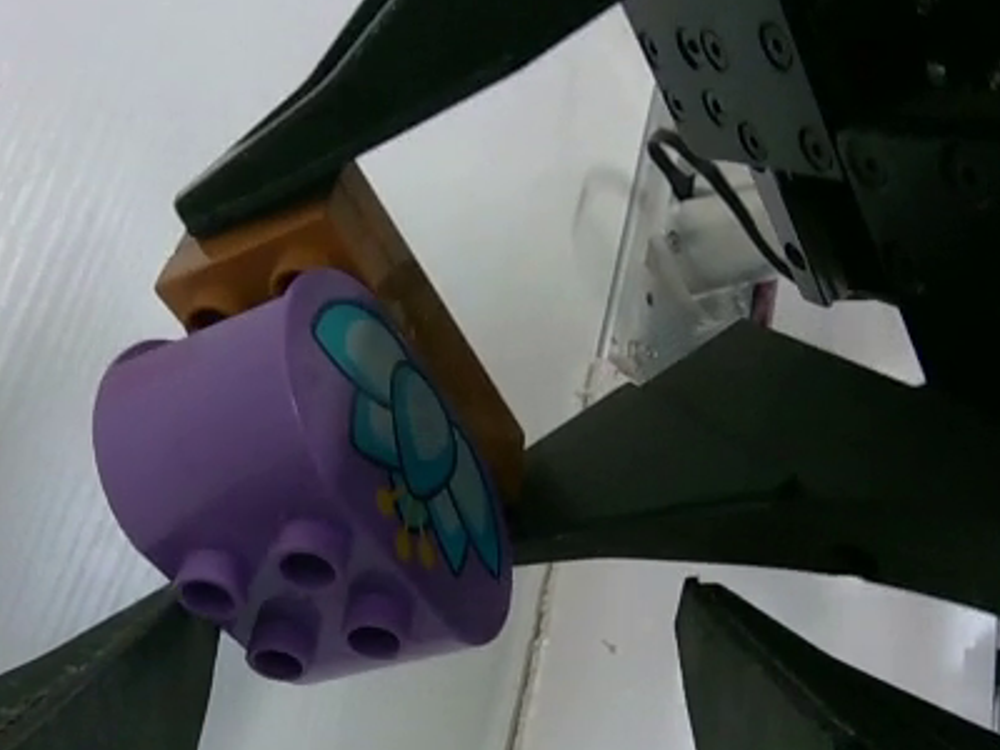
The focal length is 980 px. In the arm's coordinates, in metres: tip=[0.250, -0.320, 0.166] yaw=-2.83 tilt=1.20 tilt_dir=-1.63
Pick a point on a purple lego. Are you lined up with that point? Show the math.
Purple lego: at (291, 468)
Going straight down, the gripper lands at: (442, 603)
Gap right in the image ≈ -0.036 m
Gap up in the image ≈ 0.014 m
Image right, in the arm's axes = (cos(yaw), sin(yaw)) = (cos(-2.83), sin(-2.83)) = (-0.952, -0.307)
Image up, in the arm's axes = (-sin(yaw), cos(yaw)) = (0.307, -0.952)
Move = gap right × image right + gap up × image up = -0.036 × (-0.952, -0.307) + 0.014 × (0.307, -0.952) = (0.039, -0.002) m
Target = tip + move = (0.250, -0.320) + (0.039, -0.002) = (0.289, -0.322) m
Length of the move = √(0.039² + (-0.002)²) = 0.039 m
Lined up (within 0.02 m)? 0.039 ≥ 0.02, so no
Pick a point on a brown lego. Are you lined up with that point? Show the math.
Brown lego: at (218, 278)
Going straight down, the gripper lands at: (442, 603)
Gap right in the image ≈ -0.033 m
Gap up in the image ≈ 0.046 m
Image right, in the arm's axes = (cos(yaw), sin(yaw)) = (cos(-2.83), sin(-2.83)) = (-0.952, -0.307)
Image up, in the arm's axes = (-sin(yaw), cos(yaw)) = (0.307, -0.952)
Move = gap right × image right + gap up × image up = -0.033 × (-0.952, -0.307) + 0.046 × (0.307, -0.952) = (0.046, -0.034) m
Target = tip + move = (0.250, -0.320) + (0.046, -0.034) = (0.296, -0.354) m
Length of the move = √(0.046² + (-0.034)²) = 0.057 m
Lined up (within 0.02 m)? 0.057 ≥ 0.02, so no
